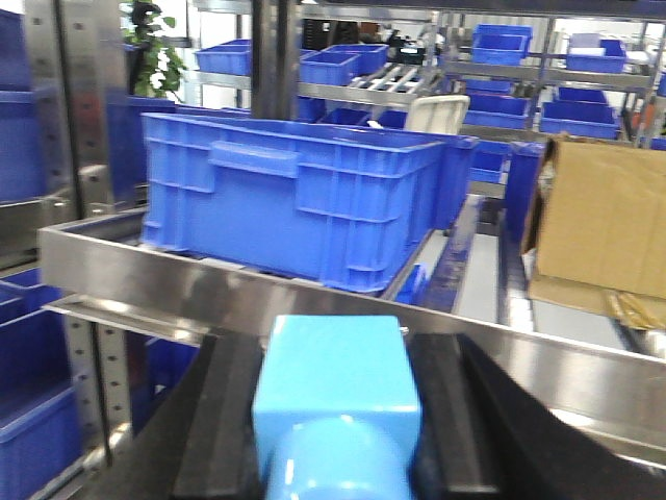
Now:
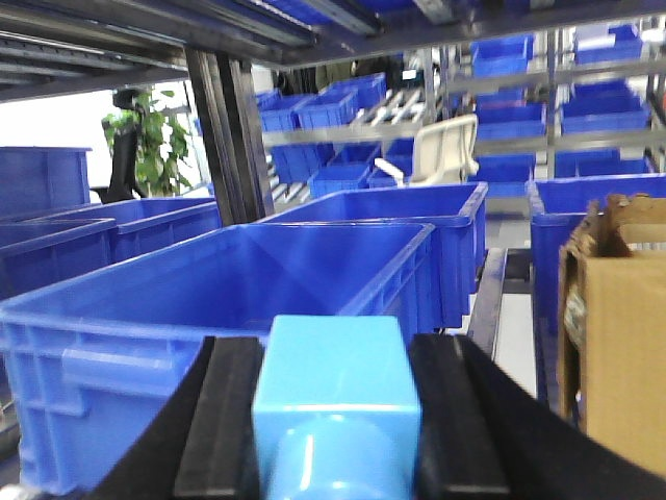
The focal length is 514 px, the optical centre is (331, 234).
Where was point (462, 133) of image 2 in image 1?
[453, 110]
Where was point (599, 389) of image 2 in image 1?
[553, 227]
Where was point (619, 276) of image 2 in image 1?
[580, 154]
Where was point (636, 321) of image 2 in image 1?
[584, 184]
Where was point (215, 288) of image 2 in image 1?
hidden
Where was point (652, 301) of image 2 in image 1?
[597, 172]
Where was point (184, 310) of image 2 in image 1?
hidden
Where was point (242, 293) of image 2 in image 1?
hidden
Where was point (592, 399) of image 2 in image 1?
[547, 233]
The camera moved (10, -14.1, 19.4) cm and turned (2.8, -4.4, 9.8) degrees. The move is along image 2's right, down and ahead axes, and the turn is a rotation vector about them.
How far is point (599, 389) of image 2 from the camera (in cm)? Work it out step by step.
In image 1: (553, 227)
Lens distortion: small
With the camera's turn undone = (553, 227) rotated by (-2.8, 4.4, -9.8) degrees = (599, 210)
Parallax in y = 210 − 389 = -179 px
Pixels from centre = 210 − 234 = -24 px
Depth = (focal length × move down − pixels from centre × move ahead) ÷ parallax = (514 × (-14.1) − (-24) × 19.4) ÷ (-179) = (-7247.4 − (-465.6)) ÷ (-179) = -6781.8 ÷ (-179) = 37.9 cm
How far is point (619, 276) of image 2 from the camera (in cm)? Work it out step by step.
In image 1: (580, 154)
Lens distortion: small
With the camera's turn undone = (580, 154) rotated by (-2.8, 4.4, -9.8) degrees = (612, 131)
Parallax in y = 131 − 276 = -145 px
Pixels from centre = 131 − 234 = -103 px
Depth = (focal length × move down − pixels from centre × move ahead) ÷ parallax = (514 × (-14.1) − (-103) × 19.4) ÷ (-145) = (-7247.4 − (-1998.2)) ÷ (-145) = -5249.2 ÷ (-145) = 36.2 cm
